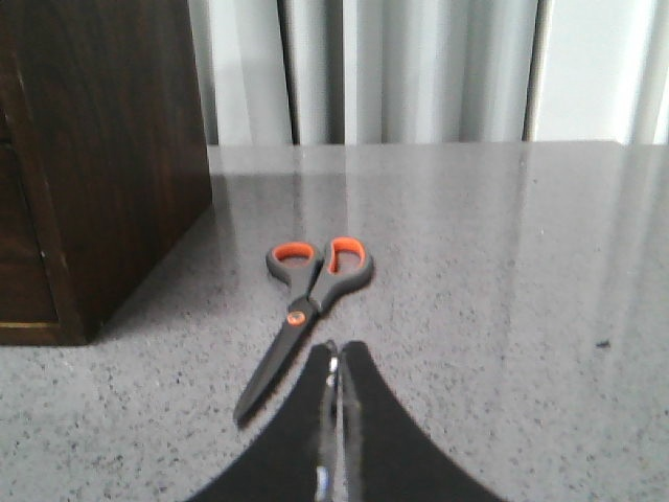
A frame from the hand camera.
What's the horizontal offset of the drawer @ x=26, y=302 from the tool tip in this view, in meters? 0.169m to the left
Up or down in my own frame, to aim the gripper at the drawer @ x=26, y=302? down
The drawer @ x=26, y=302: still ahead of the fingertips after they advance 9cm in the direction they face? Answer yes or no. yes
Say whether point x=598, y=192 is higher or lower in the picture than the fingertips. higher
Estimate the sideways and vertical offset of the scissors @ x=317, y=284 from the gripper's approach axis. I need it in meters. 0.012m to the left, 0.074m down
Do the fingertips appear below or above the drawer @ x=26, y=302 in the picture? below
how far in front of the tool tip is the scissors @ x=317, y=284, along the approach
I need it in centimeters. 20.5cm
